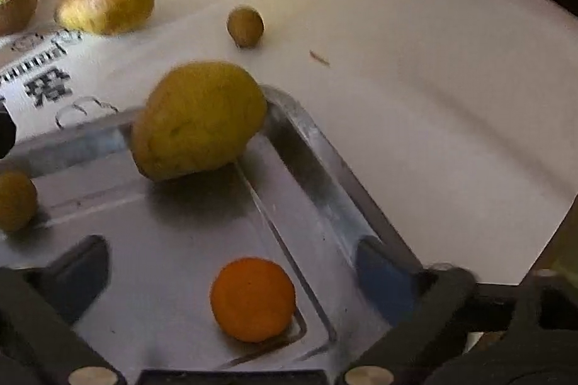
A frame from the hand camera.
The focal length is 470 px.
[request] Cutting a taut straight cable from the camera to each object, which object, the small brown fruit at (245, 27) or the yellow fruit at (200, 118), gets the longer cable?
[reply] the small brown fruit
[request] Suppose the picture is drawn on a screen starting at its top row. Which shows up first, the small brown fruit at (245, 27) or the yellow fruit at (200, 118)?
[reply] the small brown fruit
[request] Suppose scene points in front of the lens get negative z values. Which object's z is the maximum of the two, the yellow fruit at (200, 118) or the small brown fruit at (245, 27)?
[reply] the yellow fruit
